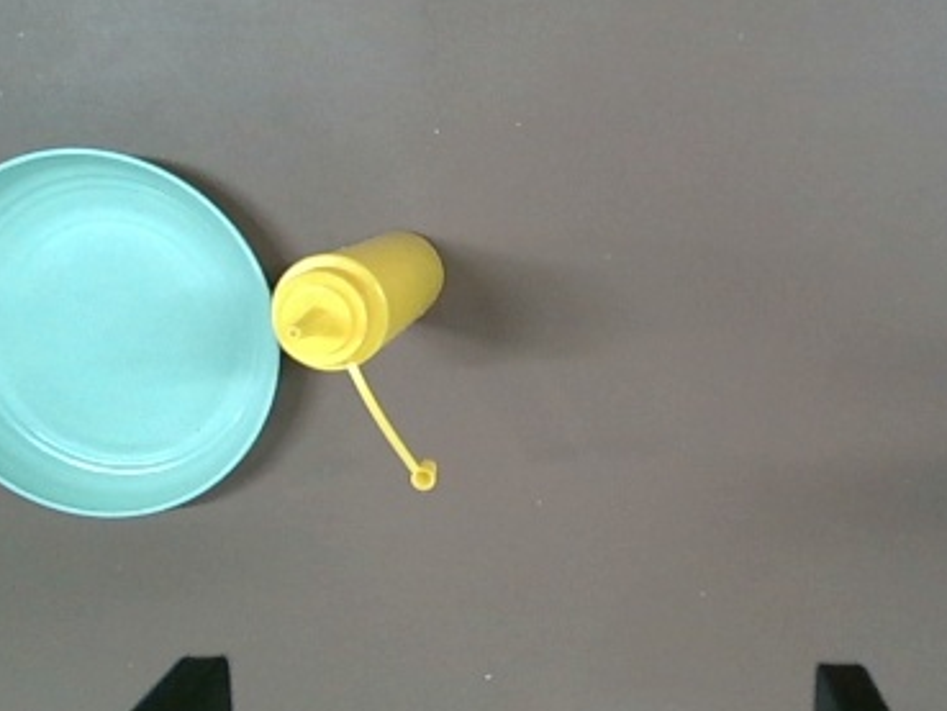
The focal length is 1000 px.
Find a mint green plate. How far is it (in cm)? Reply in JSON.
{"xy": [91, 337], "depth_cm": 54.0}
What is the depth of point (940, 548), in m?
0.556
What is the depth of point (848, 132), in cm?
51.5
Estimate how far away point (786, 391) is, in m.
0.541
